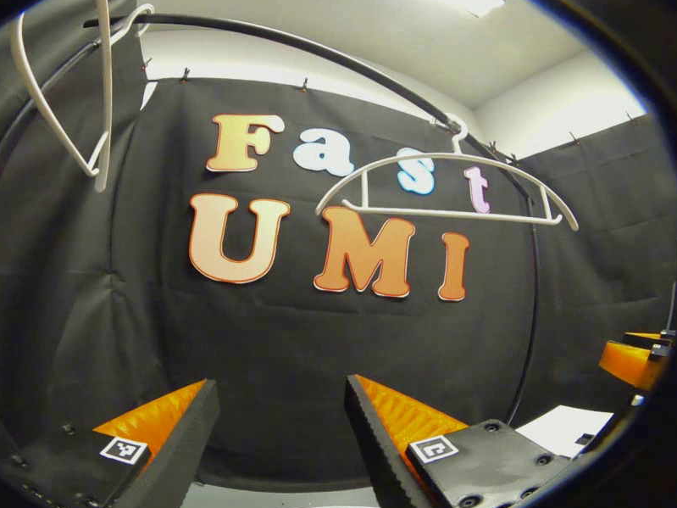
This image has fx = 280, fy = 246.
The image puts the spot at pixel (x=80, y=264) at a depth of 49.4 cm.
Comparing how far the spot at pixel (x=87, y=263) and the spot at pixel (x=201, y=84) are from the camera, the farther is the spot at pixel (x=201, y=84).
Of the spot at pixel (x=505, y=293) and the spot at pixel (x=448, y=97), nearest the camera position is the spot at pixel (x=505, y=293).
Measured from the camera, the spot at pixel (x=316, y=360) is 77.3 cm away.
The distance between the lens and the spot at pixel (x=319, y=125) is 96.8 cm.
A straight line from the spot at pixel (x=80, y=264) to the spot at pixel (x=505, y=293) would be 156.4 cm long.
